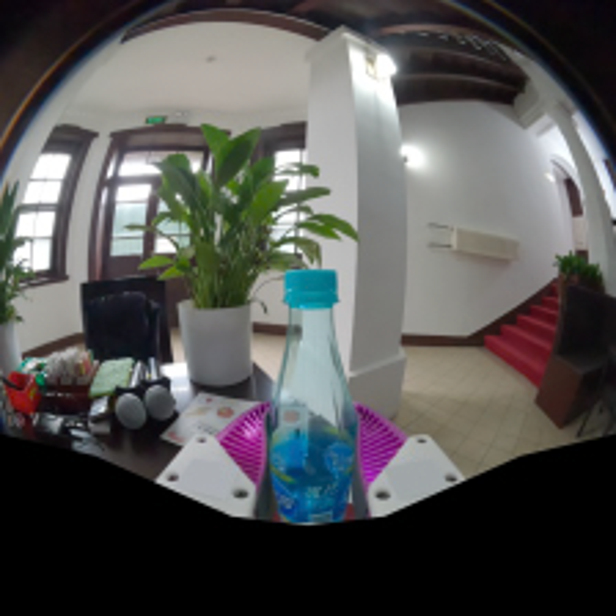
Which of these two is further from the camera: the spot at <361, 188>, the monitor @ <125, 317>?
The spot at <361, 188>

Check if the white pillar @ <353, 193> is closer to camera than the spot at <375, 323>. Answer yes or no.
Yes

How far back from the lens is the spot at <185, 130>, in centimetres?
231.8 centimetres

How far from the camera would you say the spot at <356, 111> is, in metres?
0.883 metres

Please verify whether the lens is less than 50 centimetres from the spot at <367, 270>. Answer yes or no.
No

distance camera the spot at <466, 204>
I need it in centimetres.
251.1 centimetres

